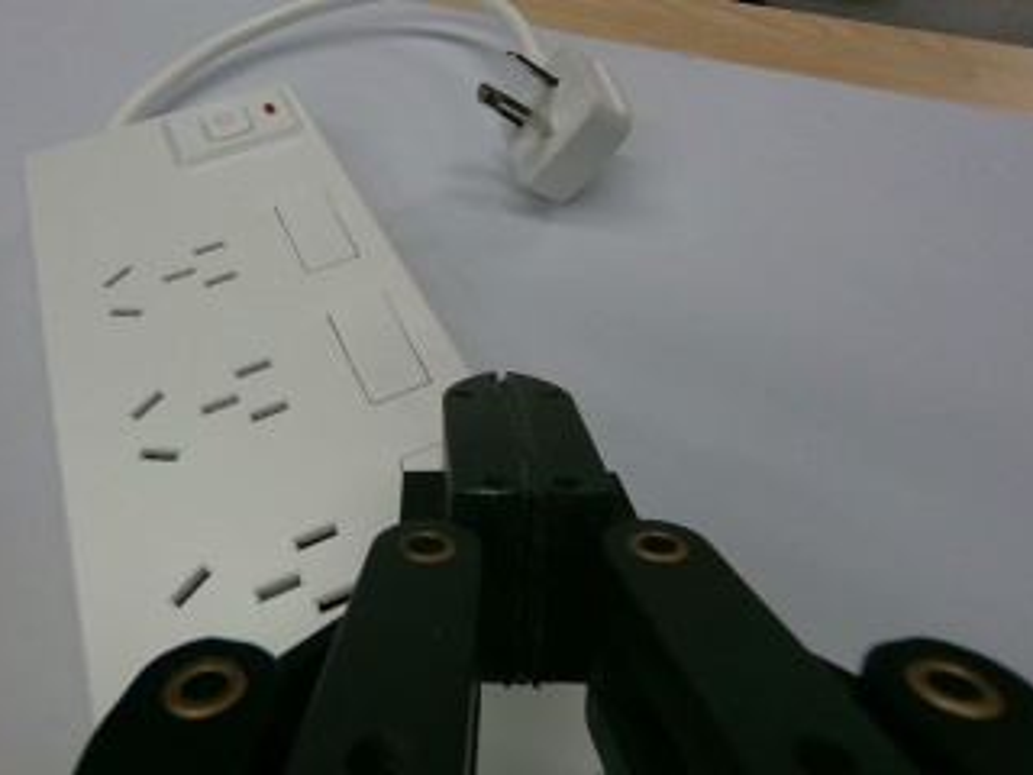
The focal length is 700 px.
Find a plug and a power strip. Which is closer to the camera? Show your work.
Plug: at (572, 121), depth ≈ 19.7 cm
Power strip: at (253, 363), depth ≈ 15.3 cm
Comparison: 15.3 < 19.7
Closer to the camera: power strip
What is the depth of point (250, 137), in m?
0.202
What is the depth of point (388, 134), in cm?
24.6
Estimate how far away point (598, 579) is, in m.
0.073
